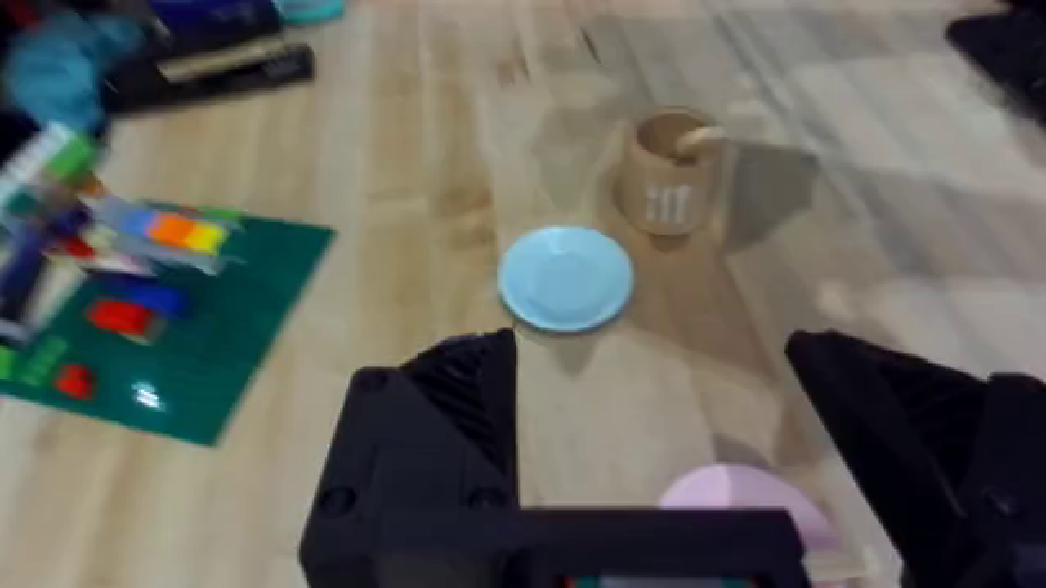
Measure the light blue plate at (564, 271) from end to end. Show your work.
Actual span ≈ 8.0 cm
Edges: (499, 279), (633, 279)
Apparent span = 633 - 499 = 134 px
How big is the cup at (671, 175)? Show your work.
Actual span ≈ 7.8 cm
Edges: (663, 233), (681, 106)
Apparent span = √((681 - 663)² + (233 - 106)²) = 128 px
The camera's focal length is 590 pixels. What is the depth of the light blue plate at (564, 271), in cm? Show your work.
Depth = focal length × actual span / apparent span = 590 × 8.0 / 134 = 35.2 cm
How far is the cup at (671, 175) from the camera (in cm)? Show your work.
Depth = focal length × actual span / apparent span = 590 × 7.8 / 128 = 36.0 cm
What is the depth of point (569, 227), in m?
0.378
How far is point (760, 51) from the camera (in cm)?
49.3
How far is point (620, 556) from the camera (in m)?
0.086
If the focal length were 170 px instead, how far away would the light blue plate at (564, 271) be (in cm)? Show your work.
Depth = focal length × actual span / apparent span = 170 × 8.0 / 134 = 10.1 cm
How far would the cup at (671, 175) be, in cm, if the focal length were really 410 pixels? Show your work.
Depth = focal length × actual span / apparent span = 410 × 7.8 / 128 = 25.0 cm
